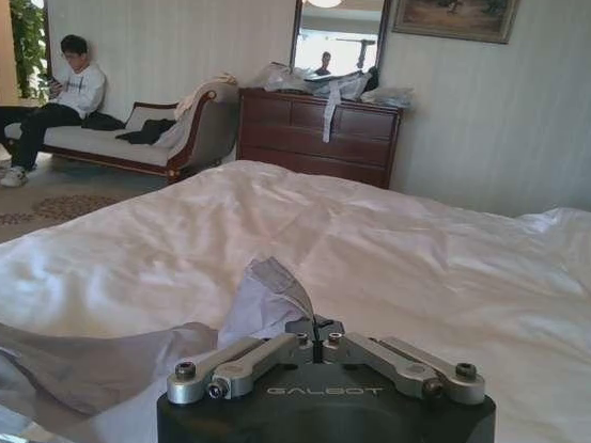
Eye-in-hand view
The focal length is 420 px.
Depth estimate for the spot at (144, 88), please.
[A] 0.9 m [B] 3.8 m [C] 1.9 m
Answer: B
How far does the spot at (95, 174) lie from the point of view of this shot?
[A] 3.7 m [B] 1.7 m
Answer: A
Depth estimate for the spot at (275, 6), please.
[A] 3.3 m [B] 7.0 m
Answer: A
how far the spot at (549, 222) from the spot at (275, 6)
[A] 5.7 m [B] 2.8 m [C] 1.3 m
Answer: B
